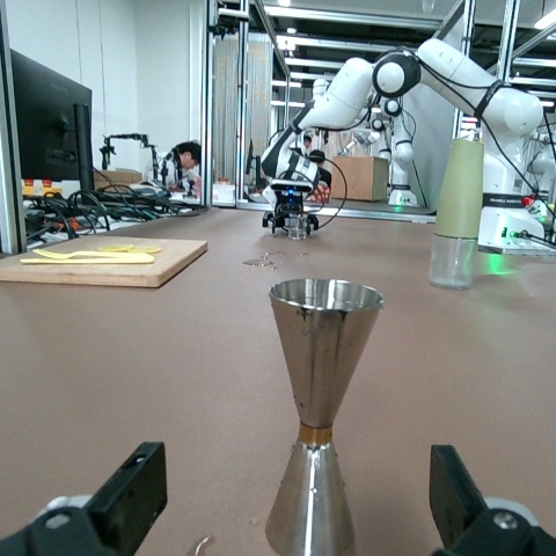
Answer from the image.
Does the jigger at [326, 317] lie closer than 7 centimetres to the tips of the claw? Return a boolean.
true
